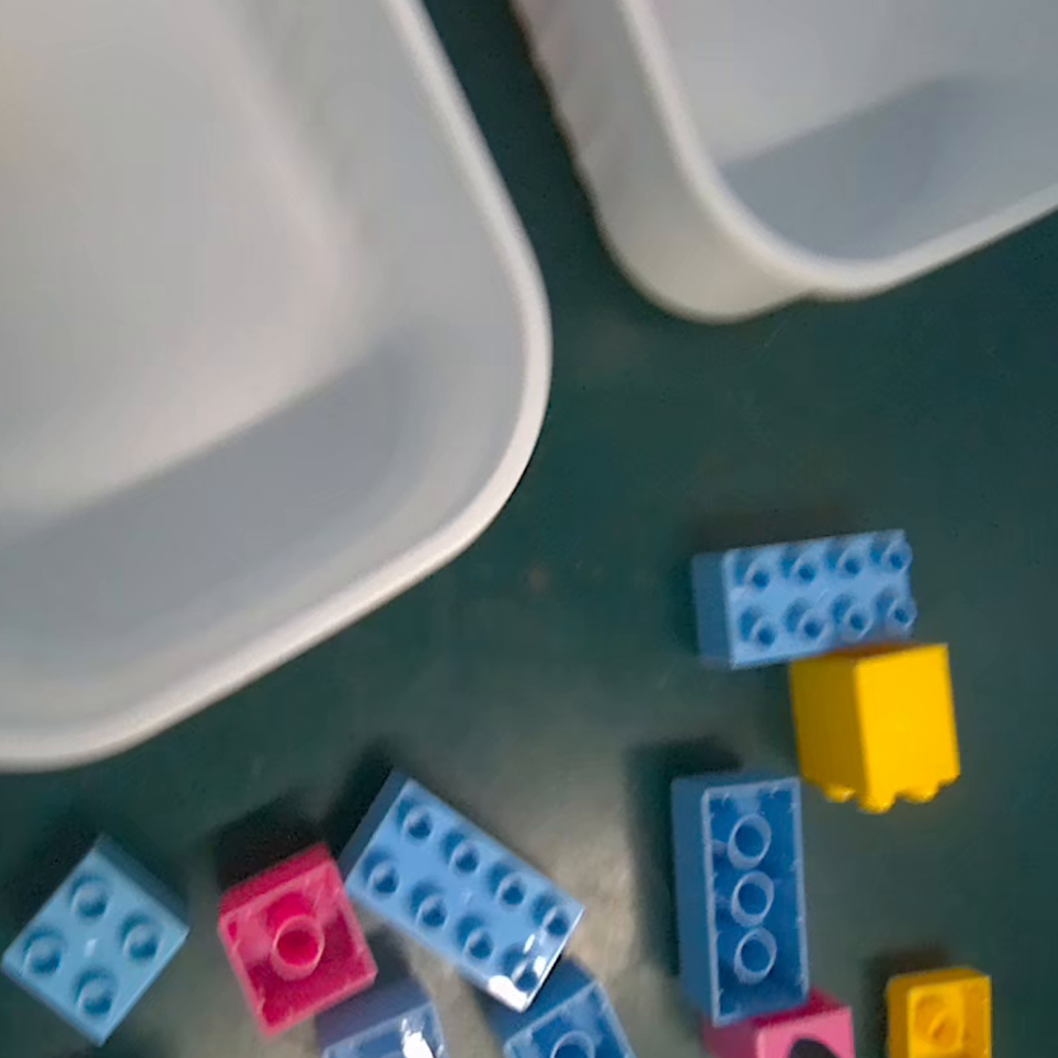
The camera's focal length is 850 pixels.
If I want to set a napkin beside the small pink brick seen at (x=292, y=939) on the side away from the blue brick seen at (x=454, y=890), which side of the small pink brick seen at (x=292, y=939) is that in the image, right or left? left
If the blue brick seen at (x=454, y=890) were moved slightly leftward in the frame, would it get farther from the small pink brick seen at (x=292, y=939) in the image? no
